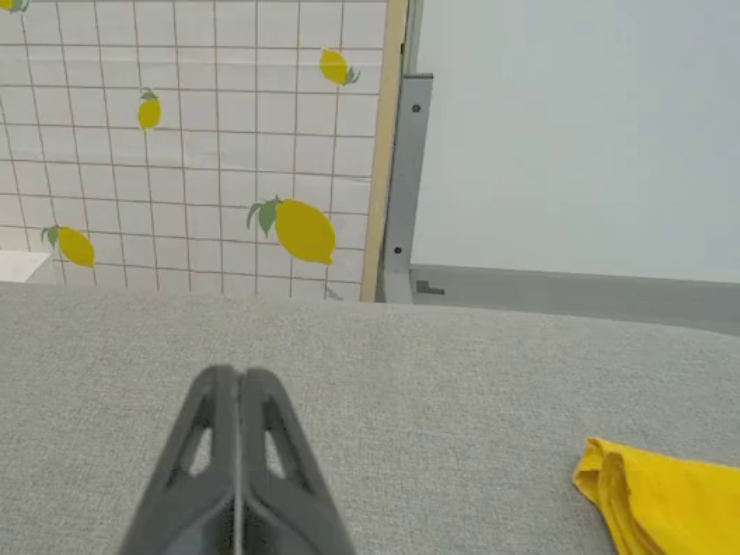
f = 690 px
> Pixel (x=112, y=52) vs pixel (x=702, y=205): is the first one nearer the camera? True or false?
true
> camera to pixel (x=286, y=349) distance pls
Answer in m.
0.391 m
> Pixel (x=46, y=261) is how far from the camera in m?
0.941 m
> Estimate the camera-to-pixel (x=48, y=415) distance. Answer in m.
0.309 m
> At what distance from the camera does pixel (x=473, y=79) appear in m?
0.996 m
